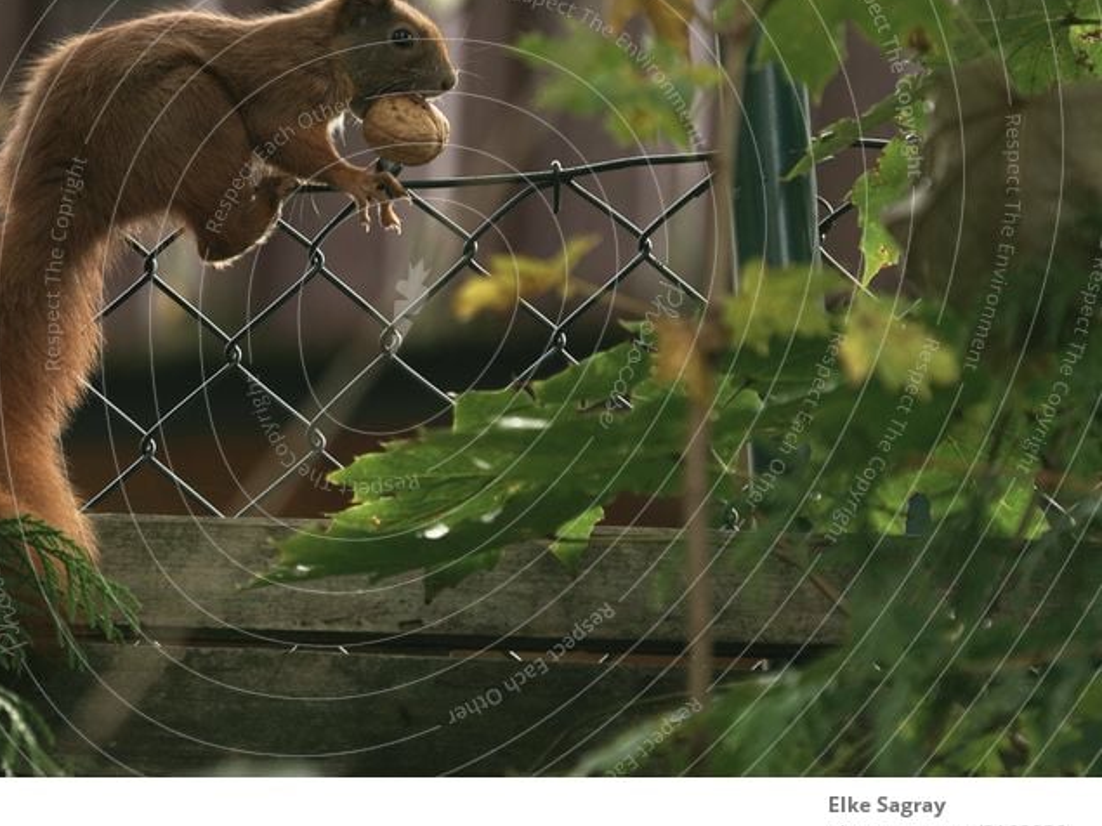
**Distance, the squirrel at (x=104, y=177) to the wooden beam at (x=464, y=615) in m? Leave out the unit.**
0.28

**Distance, pixel (x=1075, y=696) to pixel (x=297, y=349) in m? Leave out the unit.**
0.51

**Distance, pixel (x=200, y=210) to pixel (x=741, y=590) in m? Leave out the unit.**
0.32

**Is pixel (x=741, y=590) nearer the camera than pixel (x=1075, y=696), or is it the reverse?**
pixel (x=1075, y=696)

**In this picture, how far from the camera is the wooden beam at (x=464, y=615) in m? Leave out the unit.**
1.24

**Can you tell how far the squirrel at (x=104, y=177) is from the camera in m? Leave out the unit.**
1.29

**Determine whether pixel (x=200, y=210) is positioned at a distance of less than 0.7 m from the camera. True or false?**
False

**Distance of pixel (x=297, y=349) from the lens in m? Leave out the unit.**
1.38

